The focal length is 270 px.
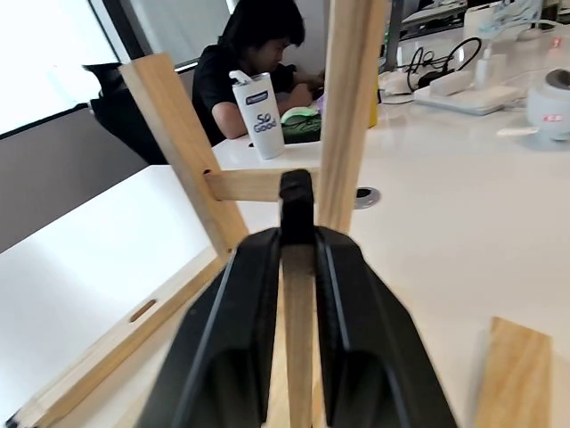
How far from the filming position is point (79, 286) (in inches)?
16.05

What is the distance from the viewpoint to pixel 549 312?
0.204 meters

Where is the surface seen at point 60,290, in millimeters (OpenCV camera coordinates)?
(-352, 97, 413)

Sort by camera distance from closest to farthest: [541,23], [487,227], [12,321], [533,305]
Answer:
[533,305]
[487,227]
[12,321]
[541,23]

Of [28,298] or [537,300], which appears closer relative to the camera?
[537,300]

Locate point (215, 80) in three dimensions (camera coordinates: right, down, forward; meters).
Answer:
(-0.257, -0.501, 0.930)

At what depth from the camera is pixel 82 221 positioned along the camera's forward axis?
0.620 m

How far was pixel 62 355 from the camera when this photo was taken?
0.999 feet

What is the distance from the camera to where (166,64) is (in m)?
0.210

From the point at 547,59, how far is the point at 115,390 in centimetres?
110.1

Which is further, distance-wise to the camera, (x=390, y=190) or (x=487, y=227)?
(x=390, y=190)

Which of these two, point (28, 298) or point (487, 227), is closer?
point (487, 227)

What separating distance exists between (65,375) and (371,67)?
1.175ft

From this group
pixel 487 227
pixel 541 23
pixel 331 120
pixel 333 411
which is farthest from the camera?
pixel 541 23

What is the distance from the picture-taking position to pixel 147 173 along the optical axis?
0.812 meters

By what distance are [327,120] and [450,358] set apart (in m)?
0.188

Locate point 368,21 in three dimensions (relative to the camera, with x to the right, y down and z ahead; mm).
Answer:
(34, -89, 117)

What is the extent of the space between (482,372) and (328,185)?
0.166 metres

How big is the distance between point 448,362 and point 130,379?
10.84 inches

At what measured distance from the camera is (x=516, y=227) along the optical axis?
0.914 ft

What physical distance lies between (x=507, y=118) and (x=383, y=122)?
0.236m

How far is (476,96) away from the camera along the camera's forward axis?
21.44 inches

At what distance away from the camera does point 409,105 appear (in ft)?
2.266
